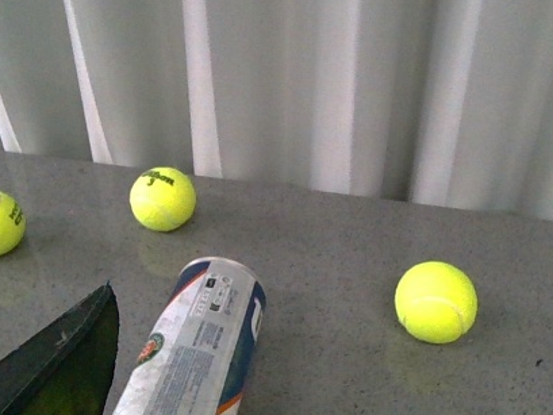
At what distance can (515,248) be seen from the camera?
1.907ft

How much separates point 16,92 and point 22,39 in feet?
0.229

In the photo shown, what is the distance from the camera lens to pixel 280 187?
2.244ft

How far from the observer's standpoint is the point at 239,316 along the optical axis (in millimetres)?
397

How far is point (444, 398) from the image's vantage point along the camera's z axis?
0.419 meters

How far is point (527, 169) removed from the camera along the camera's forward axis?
63.8 centimetres

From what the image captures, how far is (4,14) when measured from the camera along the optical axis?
0.627m

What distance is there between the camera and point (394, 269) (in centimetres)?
54.8

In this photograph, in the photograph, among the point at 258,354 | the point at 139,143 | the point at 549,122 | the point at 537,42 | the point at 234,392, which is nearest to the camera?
the point at 234,392

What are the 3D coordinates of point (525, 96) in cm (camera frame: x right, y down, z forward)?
(27.3, -12.2, 57.7)

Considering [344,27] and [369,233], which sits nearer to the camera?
[344,27]

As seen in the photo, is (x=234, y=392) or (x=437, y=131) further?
(x=437, y=131)

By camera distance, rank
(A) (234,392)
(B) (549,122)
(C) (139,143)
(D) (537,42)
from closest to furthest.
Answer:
(A) (234,392)
(D) (537,42)
(B) (549,122)
(C) (139,143)

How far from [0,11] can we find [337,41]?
1.296 feet

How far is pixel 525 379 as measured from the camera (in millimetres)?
433

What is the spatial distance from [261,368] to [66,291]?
0.681 ft

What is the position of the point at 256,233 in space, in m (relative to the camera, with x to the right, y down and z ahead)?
(-0.022, 0.028, 0.601)

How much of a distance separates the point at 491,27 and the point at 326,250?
282 millimetres

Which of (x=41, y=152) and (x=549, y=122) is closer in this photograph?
(x=549, y=122)

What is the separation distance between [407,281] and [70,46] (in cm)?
47.1

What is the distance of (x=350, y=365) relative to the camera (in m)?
0.446

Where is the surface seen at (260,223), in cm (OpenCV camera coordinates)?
(-1.8, 1.8, 61.7)

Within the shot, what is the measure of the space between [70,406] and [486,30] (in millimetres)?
540
